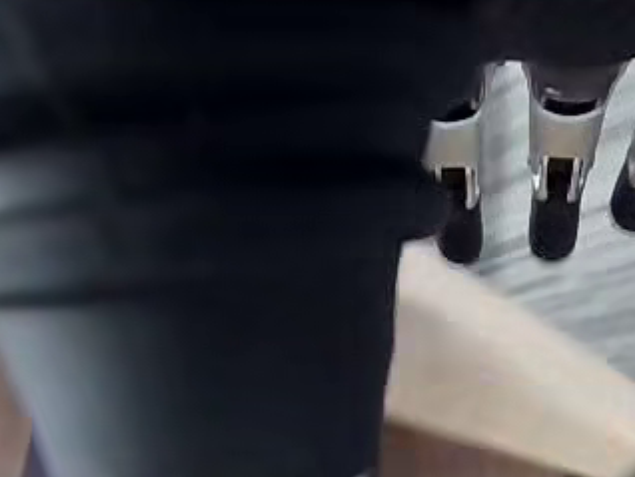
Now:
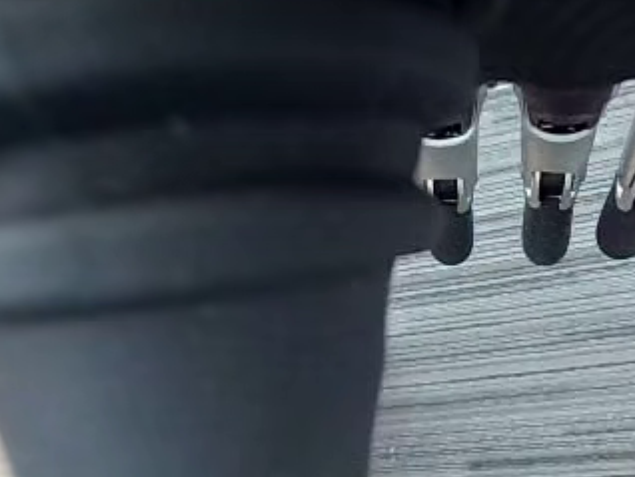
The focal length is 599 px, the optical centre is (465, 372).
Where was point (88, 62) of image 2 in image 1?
on the gripper
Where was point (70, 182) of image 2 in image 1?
on the gripper
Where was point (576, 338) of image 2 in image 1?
out of view
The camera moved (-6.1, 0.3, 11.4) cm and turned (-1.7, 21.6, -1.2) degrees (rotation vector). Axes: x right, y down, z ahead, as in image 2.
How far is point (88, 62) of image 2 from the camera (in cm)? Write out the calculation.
Same point in image 1: it moves with the camera, so can't triangulate
Estimated depth: about 4.0 cm
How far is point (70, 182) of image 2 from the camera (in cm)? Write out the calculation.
Same point in image 1: it moves with the camera, so can't triangulate
Estimated depth: about 4.3 cm
